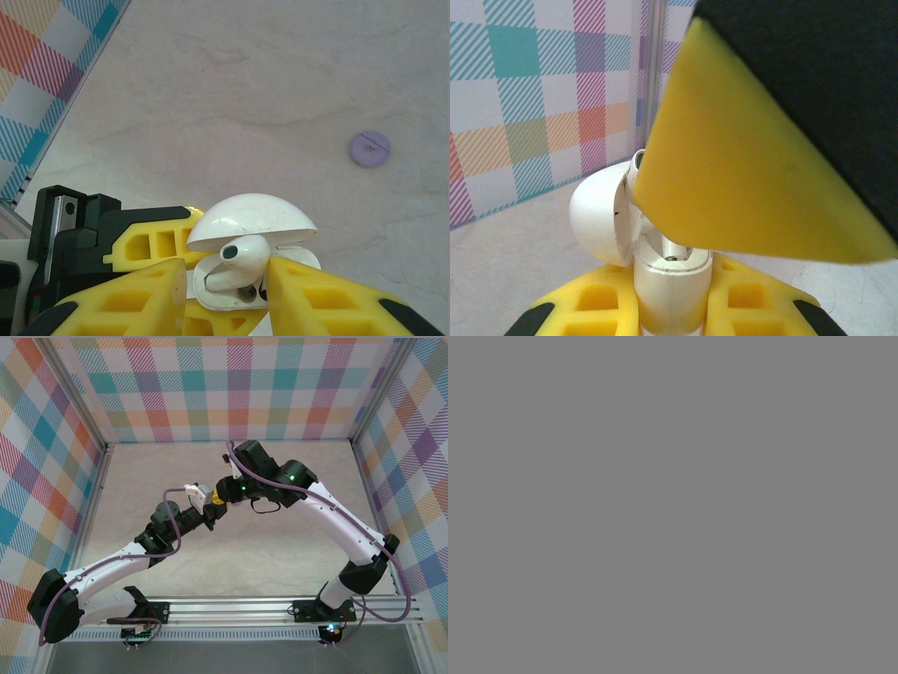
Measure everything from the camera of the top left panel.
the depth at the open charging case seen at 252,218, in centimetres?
9.3 cm
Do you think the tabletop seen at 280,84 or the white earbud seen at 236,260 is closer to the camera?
The white earbud
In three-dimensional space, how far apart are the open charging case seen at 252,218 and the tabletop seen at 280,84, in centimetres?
39.8 cm
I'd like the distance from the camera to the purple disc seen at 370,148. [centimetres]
36.6 cm
